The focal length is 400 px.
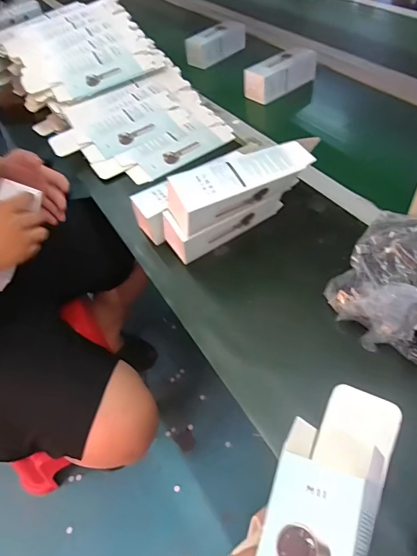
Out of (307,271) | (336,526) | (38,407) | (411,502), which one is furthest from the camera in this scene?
(38,407)

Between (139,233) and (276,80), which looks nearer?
(139,233)

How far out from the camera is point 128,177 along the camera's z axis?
736 millimetres

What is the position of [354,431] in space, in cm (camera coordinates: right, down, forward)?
(12.2, 12.8, 33.0)

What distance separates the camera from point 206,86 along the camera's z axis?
3.485 ft

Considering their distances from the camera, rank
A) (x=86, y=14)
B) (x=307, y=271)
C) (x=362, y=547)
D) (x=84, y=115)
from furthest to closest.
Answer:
(x=86, y=14), (x=84, y=115), (x=307, y=271), (x=362, y=547)

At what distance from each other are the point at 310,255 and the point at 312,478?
33.2cm

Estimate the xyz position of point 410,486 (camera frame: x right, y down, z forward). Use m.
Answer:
(0.184, 0.191, 0.363)

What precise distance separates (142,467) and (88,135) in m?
0.880

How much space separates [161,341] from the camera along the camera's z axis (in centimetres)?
130.7

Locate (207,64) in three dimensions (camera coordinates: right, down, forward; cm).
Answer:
(-0.2, -55.4, 103.1)

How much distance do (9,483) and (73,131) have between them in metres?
0.985

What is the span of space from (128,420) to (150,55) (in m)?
0.754

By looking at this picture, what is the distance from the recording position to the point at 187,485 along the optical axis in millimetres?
1051

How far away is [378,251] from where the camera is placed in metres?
0.464

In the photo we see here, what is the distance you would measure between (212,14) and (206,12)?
27 mm

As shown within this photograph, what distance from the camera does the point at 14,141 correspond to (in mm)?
2508

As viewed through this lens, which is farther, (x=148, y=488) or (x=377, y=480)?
(x=148, y=488)

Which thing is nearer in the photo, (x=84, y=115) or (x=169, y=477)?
(x=84, y=115)

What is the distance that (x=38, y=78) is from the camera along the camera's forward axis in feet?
2.813

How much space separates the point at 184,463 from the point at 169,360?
32.2 cm

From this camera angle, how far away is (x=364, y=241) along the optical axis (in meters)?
0.478

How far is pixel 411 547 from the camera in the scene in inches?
13.15
